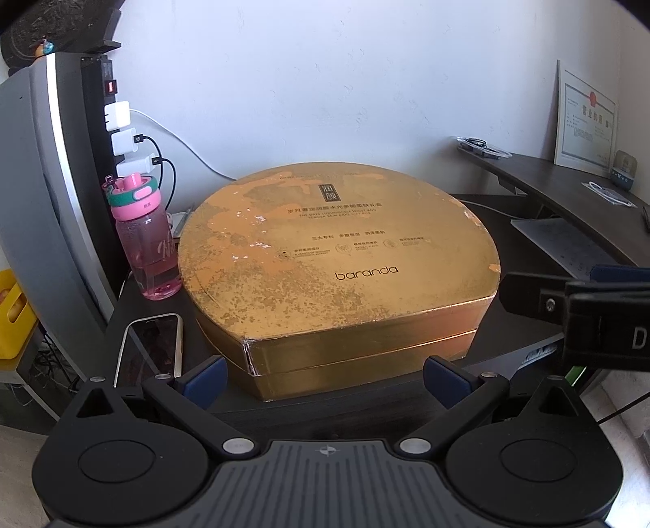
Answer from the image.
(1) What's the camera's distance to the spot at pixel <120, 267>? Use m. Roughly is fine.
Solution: Estimated at 0.47 meters.
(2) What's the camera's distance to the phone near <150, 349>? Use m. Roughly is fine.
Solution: Estimated at 0.29 meters.
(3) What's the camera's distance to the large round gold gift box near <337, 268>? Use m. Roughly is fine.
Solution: Estimated at 0.27 meters.
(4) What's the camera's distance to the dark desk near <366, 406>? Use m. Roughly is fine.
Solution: Estimated at 0.29 meters.
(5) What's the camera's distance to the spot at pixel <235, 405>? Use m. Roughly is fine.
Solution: Estimated at 0.26 meters.
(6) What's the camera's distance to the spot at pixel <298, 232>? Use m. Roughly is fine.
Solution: Estimated at 0.31 meters.
